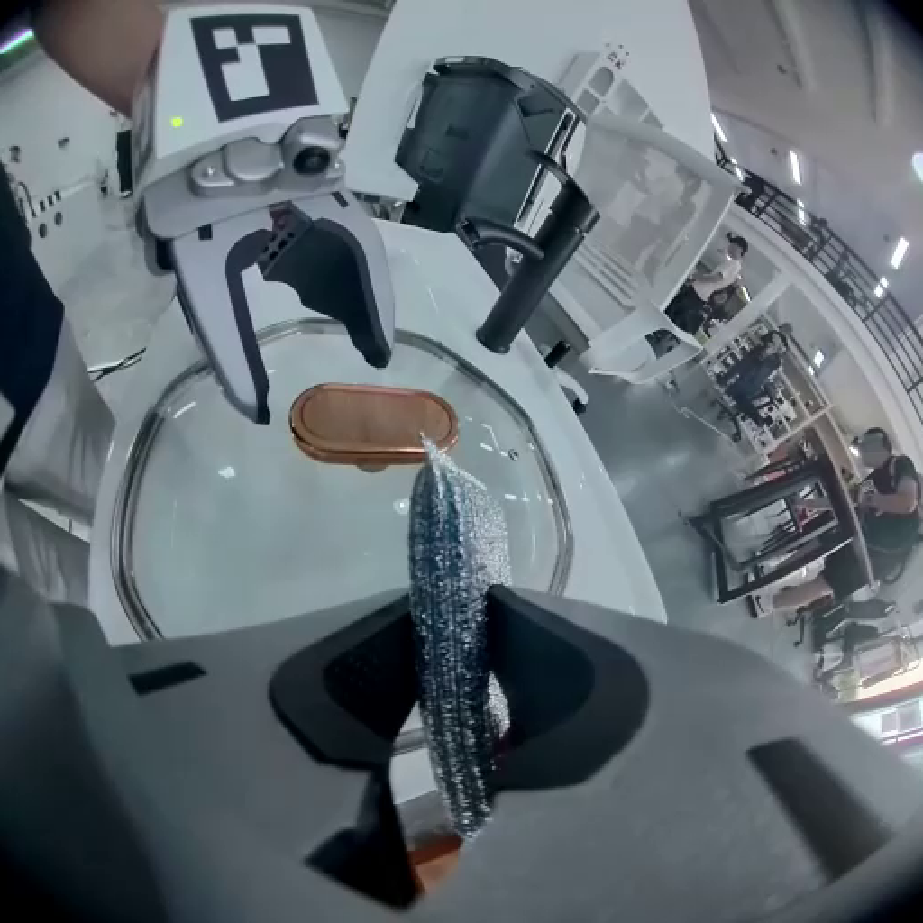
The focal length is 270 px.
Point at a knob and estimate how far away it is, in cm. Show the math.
Pixel: (370, 424)
Edge pixels: (288, 419), (457, 436)
Size in pixels = √((457 - 288)² + (436 - 419)²) = 170 px
Actual size ≈ 7.3 cm
Distance = focal length × actual size / size in pixels = 270 × 7.3 / 170 = 11.6 cm
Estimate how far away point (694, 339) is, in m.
0.631
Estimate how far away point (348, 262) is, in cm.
13.6
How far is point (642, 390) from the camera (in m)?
1.790
